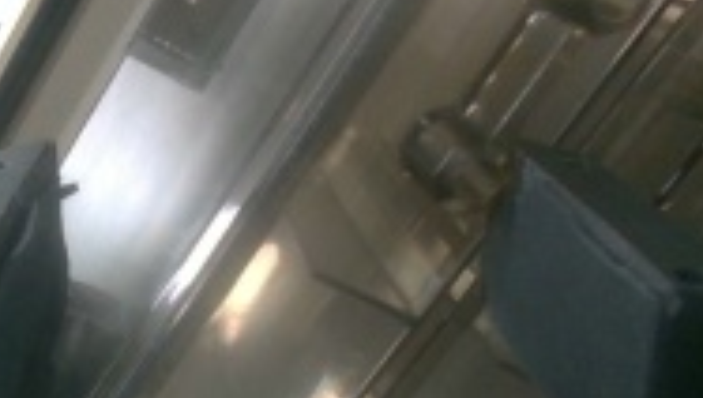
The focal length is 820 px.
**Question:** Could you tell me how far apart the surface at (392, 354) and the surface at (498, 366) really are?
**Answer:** A straight line from the surface at (392, 354) to the surface at (498, 366) would be 0.014 m long.

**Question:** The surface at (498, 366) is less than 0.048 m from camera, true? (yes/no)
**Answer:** no

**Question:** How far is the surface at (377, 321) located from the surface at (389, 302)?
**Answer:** The actual distance between the surface at (377, 321) and the surface at (389, 302) is close to 0.003 m.

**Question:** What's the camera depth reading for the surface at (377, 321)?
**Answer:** The surface at (377, 321) sits 0.102 m from the camera.

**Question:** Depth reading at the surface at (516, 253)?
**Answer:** The surface at (516, 253) lies at roughly 0.091 m from the camera.

